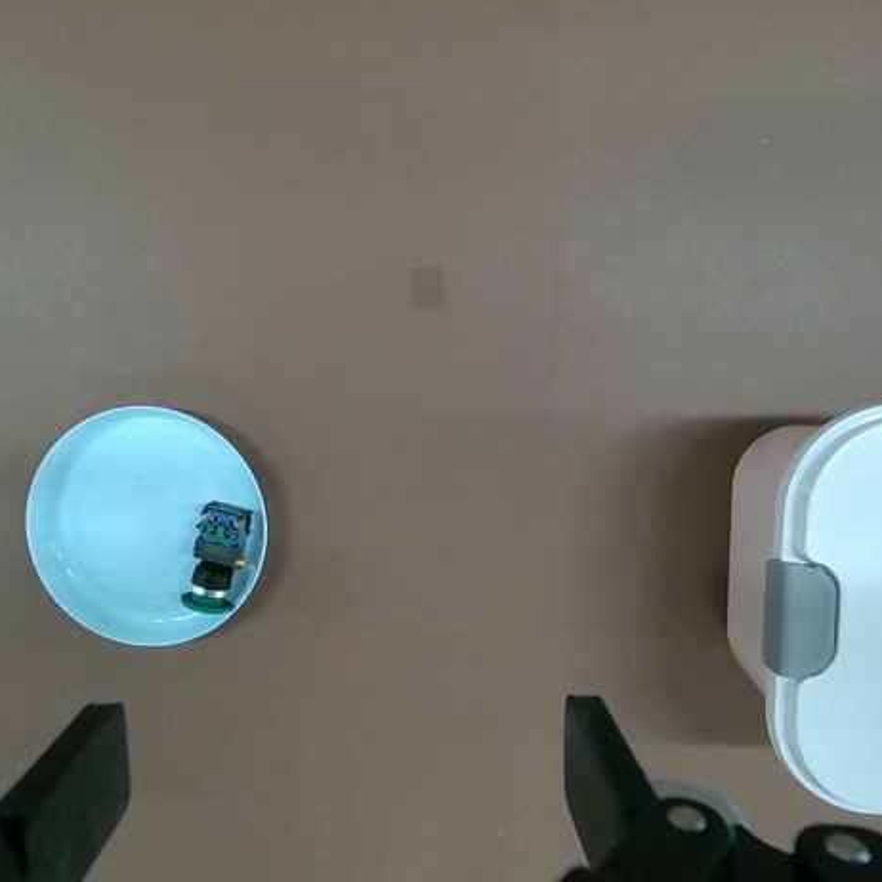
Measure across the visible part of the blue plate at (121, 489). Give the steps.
Real size: about 18.3 cm
Edges: (147, 407), (147, 646)
Size in the image = 646 - 407 = 239 px
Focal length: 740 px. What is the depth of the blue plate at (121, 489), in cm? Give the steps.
Distance from the camera = focal length * real size / size in the image = 740 * 18.3 / 239 = 56.7 cm
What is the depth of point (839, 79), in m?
0.523
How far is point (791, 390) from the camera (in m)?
0.544
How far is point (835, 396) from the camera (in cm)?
54.4
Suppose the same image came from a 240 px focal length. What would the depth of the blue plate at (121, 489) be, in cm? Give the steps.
Distance from the camera = focal length * real size / size in the image = 240 * 18.3 / 239 = 18.4 cm
